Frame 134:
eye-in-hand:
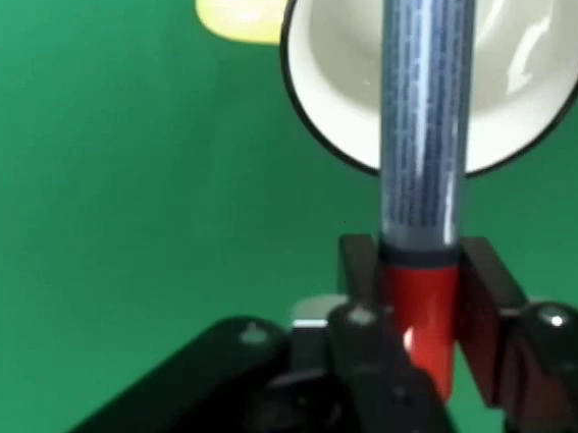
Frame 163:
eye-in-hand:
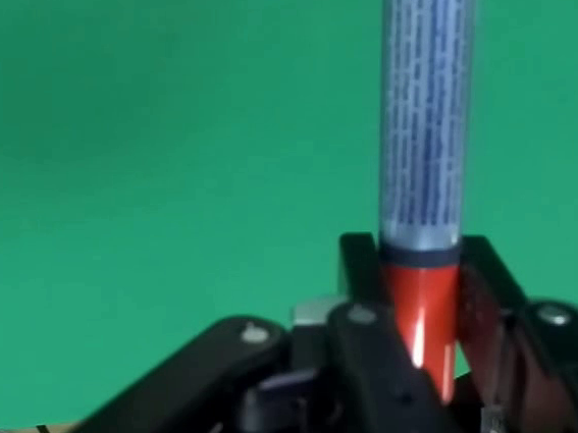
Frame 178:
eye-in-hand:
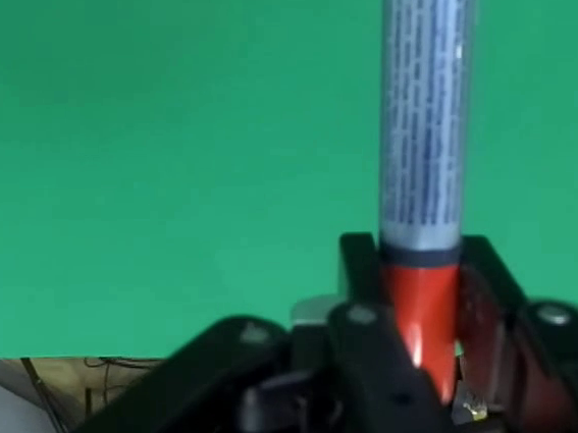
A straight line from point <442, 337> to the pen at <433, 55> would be 61 millimetres long.
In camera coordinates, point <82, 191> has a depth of 453 millimetres.
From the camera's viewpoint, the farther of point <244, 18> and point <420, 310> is point <244, 18>.
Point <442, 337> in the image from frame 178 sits 163 millimetres from the camera.
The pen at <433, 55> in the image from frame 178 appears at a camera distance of 141 millimetres.
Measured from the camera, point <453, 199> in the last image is 154 millimetres away.
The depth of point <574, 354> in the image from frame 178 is 118 millimetres.
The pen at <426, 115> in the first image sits 148 millimetres from the camera.
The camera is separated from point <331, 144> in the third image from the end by 249 millimetres.
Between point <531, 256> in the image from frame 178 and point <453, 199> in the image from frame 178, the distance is 411 millimetres.
